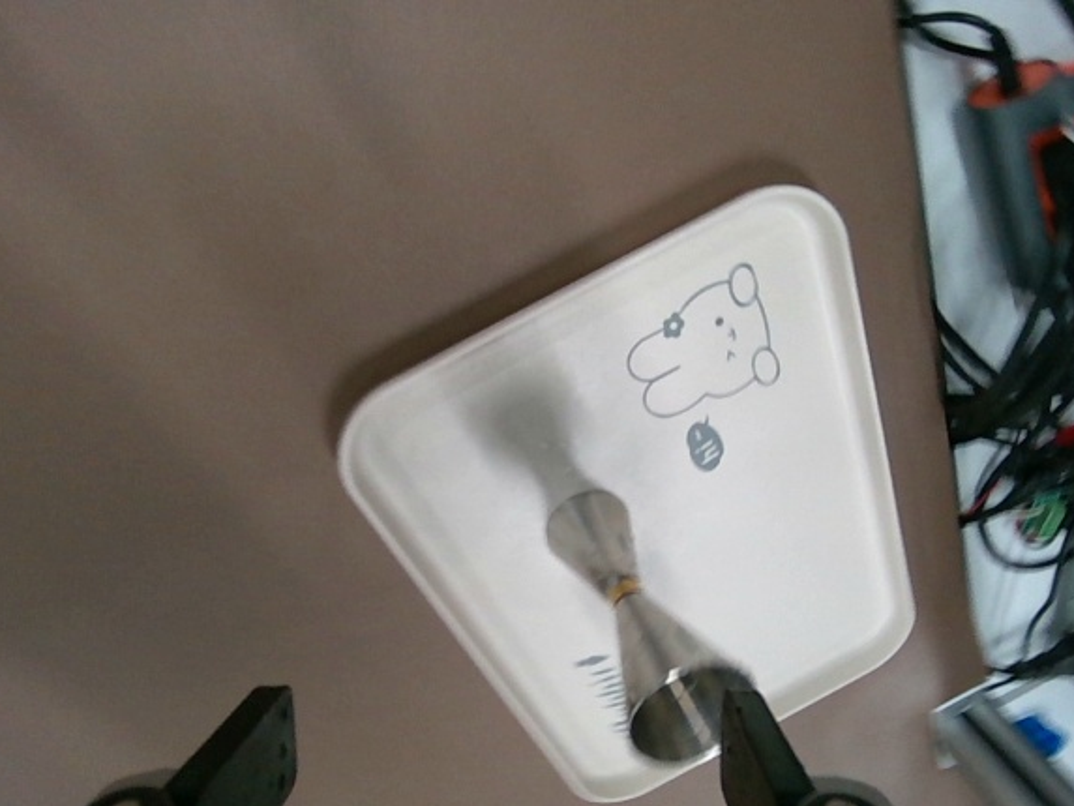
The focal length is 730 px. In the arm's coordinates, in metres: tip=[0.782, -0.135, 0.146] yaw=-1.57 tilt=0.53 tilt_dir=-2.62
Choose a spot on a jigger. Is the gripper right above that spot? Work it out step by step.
Jigger: pixel (630, 600)
Where the gripper would land: (418, 430)
Offset right in the picture ~ 0.065 m
Offset up in the picture ~ -0.050 m
Picture right, in the arm's axes = (cos(yaw), sin(yaw)) = (cos(-1.57), sin(-1.57)) = (0.001, -1.000)
Picture up, in the arm's axes = (-sin(yaw), cos(yaw)) = (1.000, 0.001)
Move = offset right * picture right + offset up * picture up = 0.065 * (0.001, -1.000) + (-0.050) * (1.000, 0.001) = (-0.050, -0.065) m
Goal = tip + move = (0.782, -0.135) + (-0.050, -0.065) = (0.732, -0.200) m
Length of the move = sqrt((-0.050)**2 + (-0.065)**2) = 0.082 m
Lined up (within 0.02 m)? 0.082 >= 0.02, so no
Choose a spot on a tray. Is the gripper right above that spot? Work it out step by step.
Tray: pixel (791, 563)
Where the gripper would land: (418, 430)
Offset right in the picture ~ 0.185 m
Offset up in the picture ~ -0.111 m
Picture right, in the arm's axes = (cos(yaw), sin(yaw)) = (cos(-1.57), sin(-1.57)) = (0.001, -1.000)
Picture up, in the arm's axes = (-sin(yaw), cos(yaw)) = (1.000, 0.001)
Move = offset right * picture right + offset up * picture up = 0.185 * (0.001, -1.000) + (-0.111) * (1.000, 0.001) = (-0.111, -0.185) m
Goal = tip + move = (0.782, -0.135) + (-0.111, -0.185) = (0.671, -0.320) m
Length of the move = sqrt((-0.111)**2 + (-0.185)**2) = 0.216 m
Lined up (within 0.02 m)? 0.216 >= 0.02, so no
